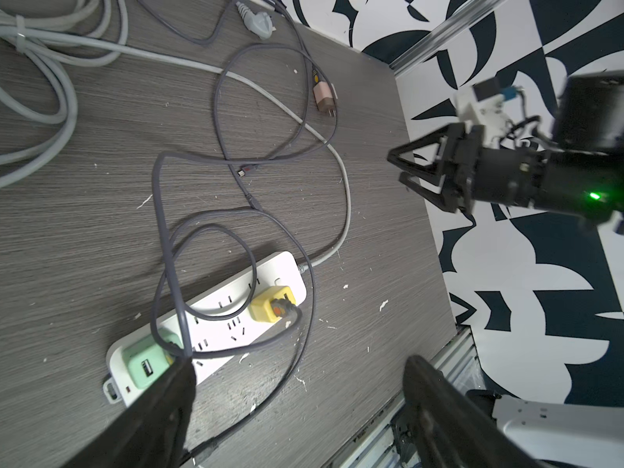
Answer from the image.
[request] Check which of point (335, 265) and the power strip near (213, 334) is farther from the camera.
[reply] It would be point (335, 265).
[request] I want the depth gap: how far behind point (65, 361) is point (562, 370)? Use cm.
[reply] Roughly 43 cm farther from the camera.
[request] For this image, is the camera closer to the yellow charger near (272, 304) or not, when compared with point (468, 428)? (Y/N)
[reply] N.
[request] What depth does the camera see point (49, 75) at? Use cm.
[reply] Its depth is about 23 cm.
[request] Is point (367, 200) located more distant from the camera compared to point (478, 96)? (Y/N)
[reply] Y.
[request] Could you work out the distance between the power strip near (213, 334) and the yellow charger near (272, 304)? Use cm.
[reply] About 7 cm apart.
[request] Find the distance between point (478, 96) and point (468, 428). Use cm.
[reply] My estimate is 35 cm.
